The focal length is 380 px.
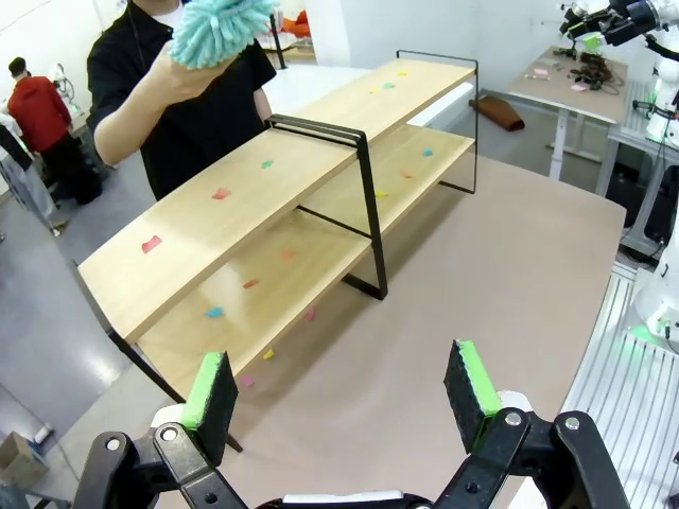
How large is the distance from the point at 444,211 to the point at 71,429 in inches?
81.91

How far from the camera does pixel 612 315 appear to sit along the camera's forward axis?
772mm

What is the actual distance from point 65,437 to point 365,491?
1923mm

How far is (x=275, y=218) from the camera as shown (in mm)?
455

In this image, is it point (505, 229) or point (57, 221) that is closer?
point (505, 229)

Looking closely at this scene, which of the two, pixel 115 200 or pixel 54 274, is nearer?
pixel 54 274

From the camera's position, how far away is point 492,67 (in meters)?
3.235

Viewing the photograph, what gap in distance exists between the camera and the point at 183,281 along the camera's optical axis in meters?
0.394

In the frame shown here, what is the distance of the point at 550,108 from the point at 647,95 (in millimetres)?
1587

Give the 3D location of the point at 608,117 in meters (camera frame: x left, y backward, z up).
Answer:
(-1.224, -1.380, 0.656)

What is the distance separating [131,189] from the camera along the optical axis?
317.2 centimetres

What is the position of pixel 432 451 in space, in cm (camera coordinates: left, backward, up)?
(-14.1, -53.6, -29.6)

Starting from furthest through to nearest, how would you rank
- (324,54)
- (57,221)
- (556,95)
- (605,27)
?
1. (57,221)
2. (324,54)
3. (556,95)
4. (605,27)

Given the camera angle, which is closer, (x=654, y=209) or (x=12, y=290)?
(x=654, y=209)

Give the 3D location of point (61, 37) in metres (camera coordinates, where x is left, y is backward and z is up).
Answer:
(3.409, -3.199, 2.708)

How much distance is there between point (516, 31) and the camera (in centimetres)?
284.3

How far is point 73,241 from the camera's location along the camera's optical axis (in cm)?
276.7

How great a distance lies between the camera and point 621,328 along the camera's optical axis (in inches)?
29.32

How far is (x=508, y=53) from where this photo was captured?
9.980ft

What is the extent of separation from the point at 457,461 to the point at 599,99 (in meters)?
1.883

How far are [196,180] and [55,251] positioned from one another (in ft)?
10.392

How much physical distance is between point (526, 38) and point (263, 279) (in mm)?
3521

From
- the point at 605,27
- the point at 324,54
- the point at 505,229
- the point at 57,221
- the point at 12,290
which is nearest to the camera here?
the point at 605,27
